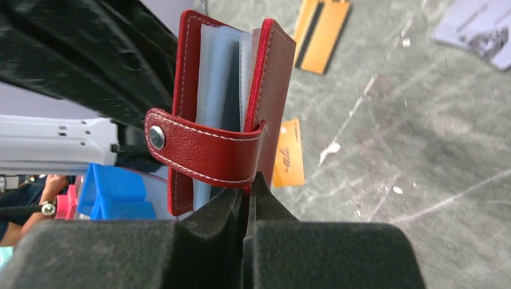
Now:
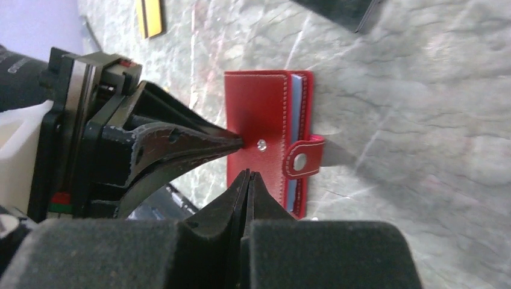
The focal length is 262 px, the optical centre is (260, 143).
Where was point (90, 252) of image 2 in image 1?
on the gripper
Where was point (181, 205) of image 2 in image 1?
hidden
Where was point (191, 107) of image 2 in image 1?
[324, 152]
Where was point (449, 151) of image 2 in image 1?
out of view
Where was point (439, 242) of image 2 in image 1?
out of view
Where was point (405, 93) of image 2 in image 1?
out of view
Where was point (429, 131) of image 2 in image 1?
out of view
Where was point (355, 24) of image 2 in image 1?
out of view
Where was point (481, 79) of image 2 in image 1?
out of view
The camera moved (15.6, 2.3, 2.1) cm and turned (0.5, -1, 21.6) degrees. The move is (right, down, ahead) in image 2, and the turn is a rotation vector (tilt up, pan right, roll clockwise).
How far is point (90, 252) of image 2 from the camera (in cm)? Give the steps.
In image 1: it moves with the camera, so can't triangulate
Depth by eye ≈ 3.1 cm
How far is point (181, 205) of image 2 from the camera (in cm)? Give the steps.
In image 1: hidden, so can't triangulate
Depth by eye ≈ 34.2 cm
